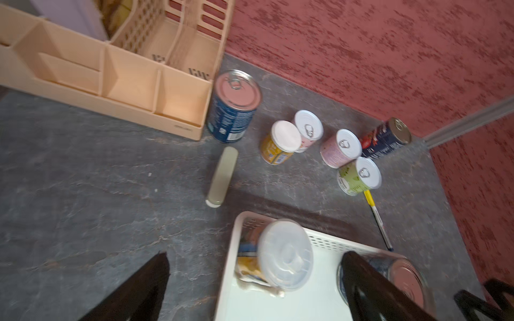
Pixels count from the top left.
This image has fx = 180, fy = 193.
Input: Would a 50 cm advance of the TCP along its approach vector fall short of the beige stapler-like bar at <222, 175>?
Output: no
Input: How far does the beige stapler-like bar at <222, 175> sit to either side of the jaws?
Output: 5.7 cm to the left
